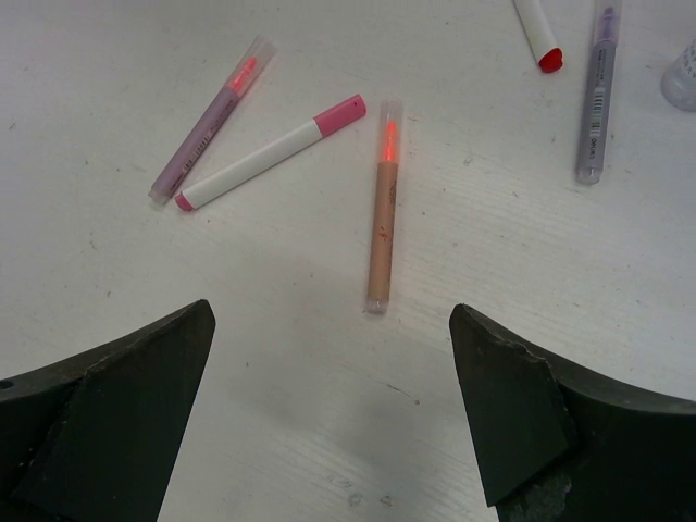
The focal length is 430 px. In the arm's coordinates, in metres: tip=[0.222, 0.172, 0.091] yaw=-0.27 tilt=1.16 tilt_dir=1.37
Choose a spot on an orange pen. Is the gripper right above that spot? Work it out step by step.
Orange pen: at (393, 109)
Going straight down, the gripper lands at: (357, 338)
Offset right in the picture ≈ 0.022 m
Offset up in the picture ≈ 0.128 m
Picture right, in the arm's axes = (cos(yaw), sin(yaw)) = (cos(-0.27), sin(-0.27)) = (0.964, -0.267)
Picture up, in the arm's axes = (-sin(yaw), cos(yaw)) = (0.267, 0.964)
Move = offset right × picture right + offset up × picture up = 0.022 × (0.964, -0.267) + 0.128 × (0.267, 0.964) = (0.055, 0.118) m
New position = tip + move = (0.222, 0.172) + (0.055, 0.118) = (0.277, 0.290) m
Distance to move = √(0.055² + 0.118²) = 0.130 m
Lined up (within 0.02 m)? 0.130 ≥ 0.02, so no
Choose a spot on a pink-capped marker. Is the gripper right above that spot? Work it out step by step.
Pink-capped marker: at (342, 114)
Going straight down, the gripper lands at: (357, 338)
Offset right in the picture ≈ -0.008 m
Offset up in the picture ≈ 0.125 m
Picture right, in the arm's axes = (cos(yaw), sin(yaw)) = (cos(-0.27), sin(-0.27)) = (0.964, -0.267)
Picture up, in the arm's axes = (-sin(yaw), cos(yaw)) = (0.267, 0.964)
Move = offset right × picture right + offset up × picture up = -0.008 × (0.964, -0.267) + 0.125 × (0.267, 0.964) = (0.026, 0.123) m
New position = tip + move = (0.222, 0.172) + (0.026, 0.123) = (0.248, 0.295) m
Distance to move = √(0.026² + 0.123²) = 0.126 m
Lined up (within 0.02 m)? 0.126 ≥ 0.02, so no
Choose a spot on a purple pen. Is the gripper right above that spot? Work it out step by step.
Purple pen: at (262, 49)
Going straight down, the gripper lands at: (357, 338)
Offset right in the picture ≈ -0.058 m
Offset up in the picture ≈ 0.176 m
Picture right, in the arm's axes = (cos(yaw), sin(yaw)) = (cos(-0.27), sin(-0.27)) = (0.964, -0.267)
Picture up, in the arm's axes = (-sin(yaw), cos(yaw)) = (0.267, 0.964)
Move = offset right × picture right + offset up × picture up = -0.058 × (0.964, -0.267) + 0.176 × (0.267, 0.964) = (-0.009, 0.185) m
New position = tip + move = (0.222, 0.172) + (-0.009, 0.185) = (0.213, 0.357) m
Distance to move = √((-0.009)² + 0.185²) = 0.185 m
Lined up (within 0.02 m)? 0.185 ≥ 0.02, so no
